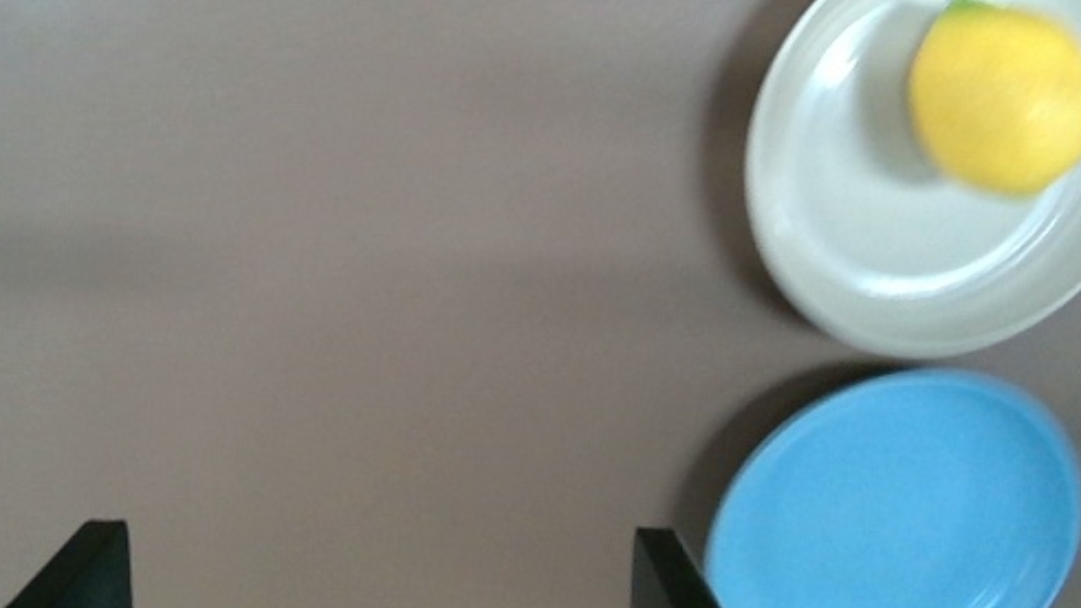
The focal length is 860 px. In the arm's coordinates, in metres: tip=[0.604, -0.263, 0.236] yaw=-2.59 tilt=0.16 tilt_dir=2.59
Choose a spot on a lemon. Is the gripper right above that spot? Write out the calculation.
Lemon: pixel (1005, 82)
Going straight down, the gripper lands at: (374, 260)
Offset right in the picture ≈ 0.251 m
Offset up in the picture ≈ 0.078 m
Picture right, in the arm's axes = (cos(yaw), sin(yaw)) = (cos(-2.59), sin(-2.59)) = (-0.852, -0.524)
Picture up, in the arm's axes = (-sin(yaw), cos(yaw)) = (0.524, -0.852)
Move = offset right × picture right + offset up × picture up = 0.251 × (-0.852, -0.524) + 0.078 × (0.524, -0.852) = (-0.173, -0.198) m
Target = tip + move = (0.604, -0.263) + (-0.173, -0.198) = (0.431, -0.461) m
Length of the move = √((-0.173)² + (-0.198)²) = 0.263 m
Lined up (within 0.02 m)? 0.263 ≥ 0.02, so no
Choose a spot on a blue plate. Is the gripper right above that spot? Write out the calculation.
Blue plate: pixel (897, 532)
Going straight down, the gripper lands at: (374, 260)
Offset right in the picture ≈ 0.268 m
Offset up in the picture ≈ -0.158 m
Picture right, in the arm's axes = (cos(yaw), sin(yaw)) = (cos(-2.59), sin(-2.59)) = (-0.852, -0.524)
Picture up, in the arm's axes = (-sin(yaw), cos(yaw)) = (0.524, -0.852)
Move = offset right × picture right + offset up × picture up = 0.268 × (-0.852, -0.524) + (-0.158) × (0.524, -0.852) = (-0.311, -0.006) m
Target = tip + move = (0.604, -0.263) + (-0.311, -0.006) = (0.293, -0.269) m
Length of the move = √((-0.311)² + (-0.006)²) = 0.311 m
Lined up (within 0.02 m)? 0.311 ≥ 0.02, so no
